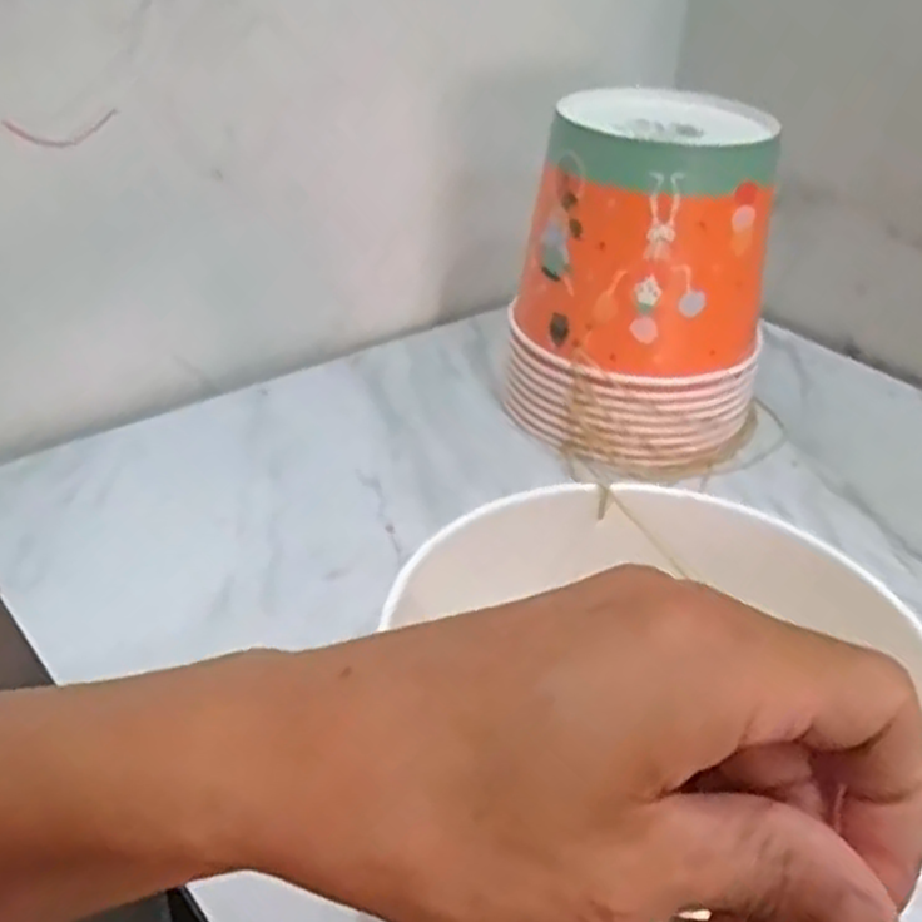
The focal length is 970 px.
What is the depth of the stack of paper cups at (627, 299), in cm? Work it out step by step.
Opposite edges: (654, 87), (617, 465)
Actual size ≈ 23.6 cm
Size in pixels = √((654 − 617)² + (465 − 87)²) = 380 px
Distance = focal length × actual size ÷ size in pixels = 970 × 23.6 ÷ 380 = 60.2 cm
